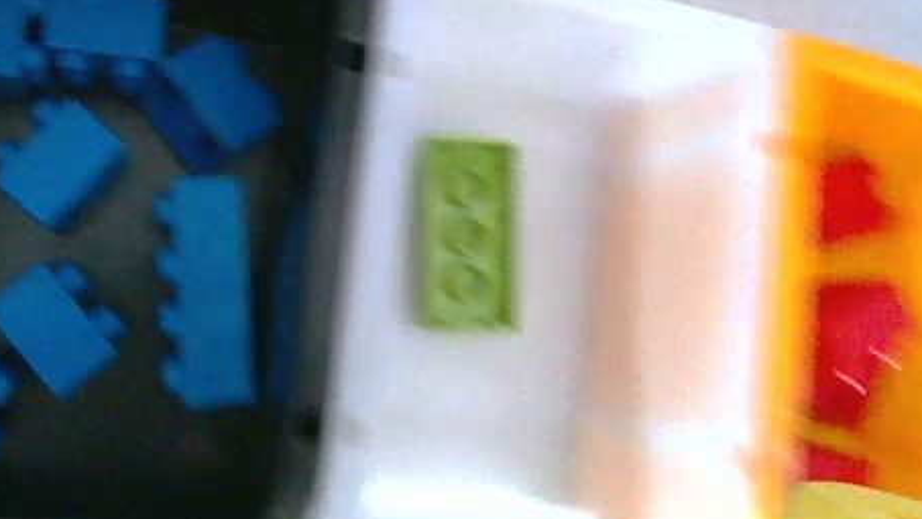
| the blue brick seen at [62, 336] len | 3 cm |
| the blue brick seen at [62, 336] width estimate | 2 cm |
